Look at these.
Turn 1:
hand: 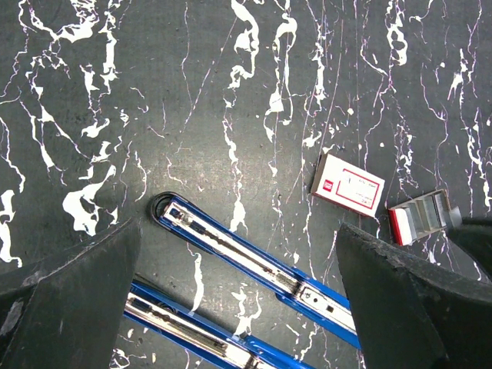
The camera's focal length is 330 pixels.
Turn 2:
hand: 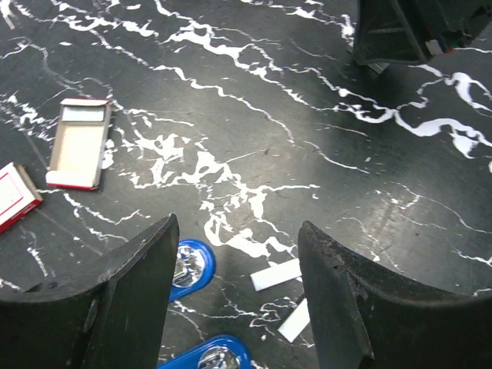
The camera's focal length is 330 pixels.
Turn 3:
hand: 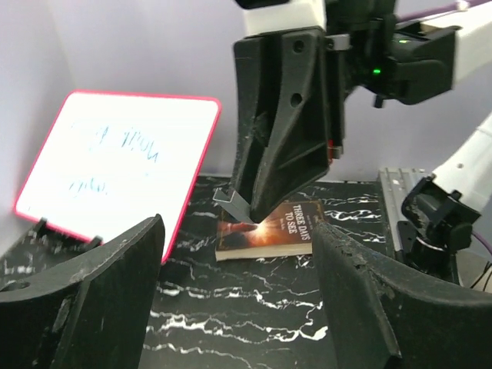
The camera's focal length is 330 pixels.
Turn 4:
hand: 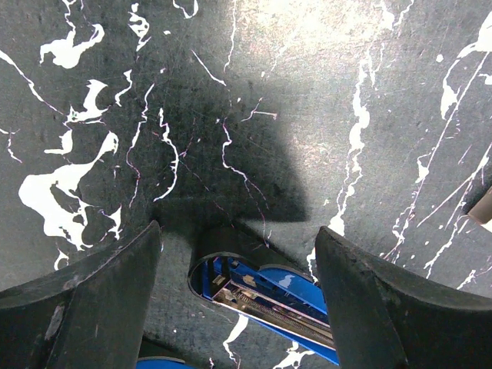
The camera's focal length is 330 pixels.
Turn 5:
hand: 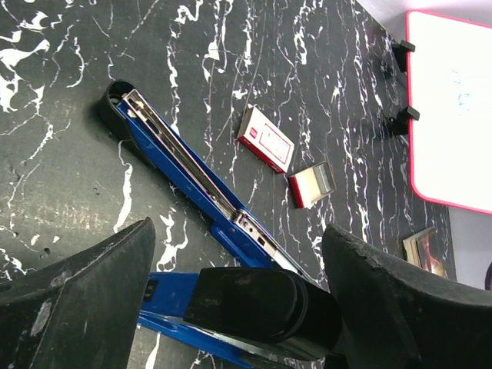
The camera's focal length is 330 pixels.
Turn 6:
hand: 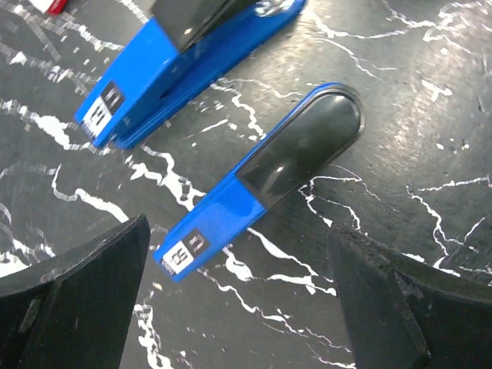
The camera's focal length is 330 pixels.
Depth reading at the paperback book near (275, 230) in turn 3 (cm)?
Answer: 61.4
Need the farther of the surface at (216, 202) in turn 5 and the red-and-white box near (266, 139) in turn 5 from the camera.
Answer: red-and-white box near (266, 139) in turn 5
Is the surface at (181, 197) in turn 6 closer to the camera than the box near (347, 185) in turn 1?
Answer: Yes
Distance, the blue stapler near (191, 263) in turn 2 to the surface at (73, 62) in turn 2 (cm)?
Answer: 20.6
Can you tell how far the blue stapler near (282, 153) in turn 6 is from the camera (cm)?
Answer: 15.0
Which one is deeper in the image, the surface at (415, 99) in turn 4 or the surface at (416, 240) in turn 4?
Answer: surface at (416, 240) in turn 4
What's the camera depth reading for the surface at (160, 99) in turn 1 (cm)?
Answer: 27.5
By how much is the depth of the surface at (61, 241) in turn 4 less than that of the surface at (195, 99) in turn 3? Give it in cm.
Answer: 45.3
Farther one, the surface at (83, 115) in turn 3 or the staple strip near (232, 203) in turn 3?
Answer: surface at (83, 115) in turn 3
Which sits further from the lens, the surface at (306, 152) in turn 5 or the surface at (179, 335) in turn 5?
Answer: surface at (306, 152) in turn 5
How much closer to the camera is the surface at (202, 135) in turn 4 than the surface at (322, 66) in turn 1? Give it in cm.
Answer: 19.2
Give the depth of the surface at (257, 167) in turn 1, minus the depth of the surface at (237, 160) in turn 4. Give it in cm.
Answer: 16.1
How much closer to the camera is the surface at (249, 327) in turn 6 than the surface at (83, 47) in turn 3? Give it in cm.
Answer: 51.9
